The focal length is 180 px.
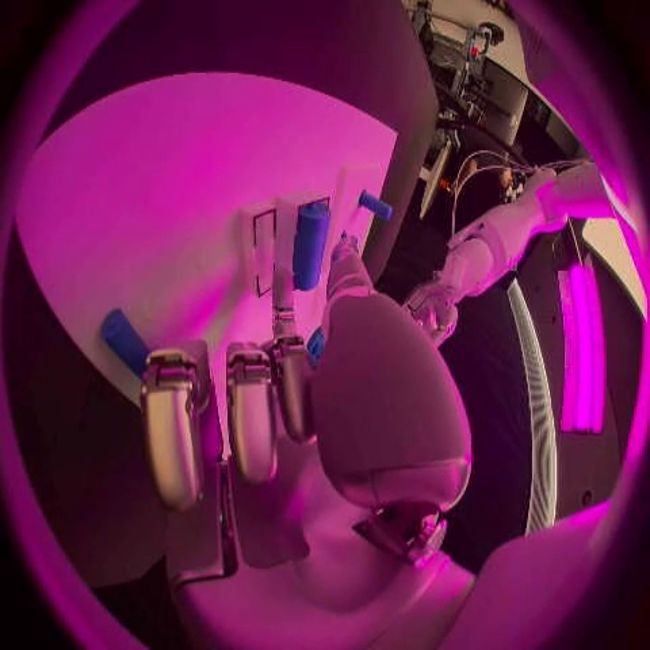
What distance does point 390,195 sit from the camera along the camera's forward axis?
35.1cm

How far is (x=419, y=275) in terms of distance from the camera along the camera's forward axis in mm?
1415

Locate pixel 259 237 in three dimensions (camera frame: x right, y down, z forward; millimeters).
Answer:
(-40, -46, 111)

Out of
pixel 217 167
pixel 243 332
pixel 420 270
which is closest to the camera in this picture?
pixel 217 167

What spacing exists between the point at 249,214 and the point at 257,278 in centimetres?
4.1

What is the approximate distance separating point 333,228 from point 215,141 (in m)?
0.153

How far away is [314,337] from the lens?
34.4cm

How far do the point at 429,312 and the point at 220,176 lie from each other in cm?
35.4

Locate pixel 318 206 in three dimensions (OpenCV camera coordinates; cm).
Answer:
(-0.1, -7.5, 13.1)

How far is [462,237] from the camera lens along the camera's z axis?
299 mm

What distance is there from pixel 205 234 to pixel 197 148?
0.041 metres

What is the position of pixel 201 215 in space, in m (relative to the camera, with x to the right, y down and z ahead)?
(-0.067, -0.049, 0.082)

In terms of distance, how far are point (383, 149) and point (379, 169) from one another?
0.089 feet

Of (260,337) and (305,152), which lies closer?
(305,152)

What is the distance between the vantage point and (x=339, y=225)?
8.25 inches

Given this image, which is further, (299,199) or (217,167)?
(299,199)

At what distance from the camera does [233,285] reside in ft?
0.422

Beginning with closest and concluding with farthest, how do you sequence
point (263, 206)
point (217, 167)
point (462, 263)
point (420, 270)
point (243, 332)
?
point (217, 167), point (263, 206), point (243, 332), point (462, 263), point (420, 270)

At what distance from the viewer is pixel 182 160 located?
0.058 m

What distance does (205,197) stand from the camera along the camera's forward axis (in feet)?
0.258

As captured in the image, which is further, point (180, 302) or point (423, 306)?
point (423, 306)

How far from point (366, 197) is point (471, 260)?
9.53 inches

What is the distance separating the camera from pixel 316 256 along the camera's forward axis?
0.146 m
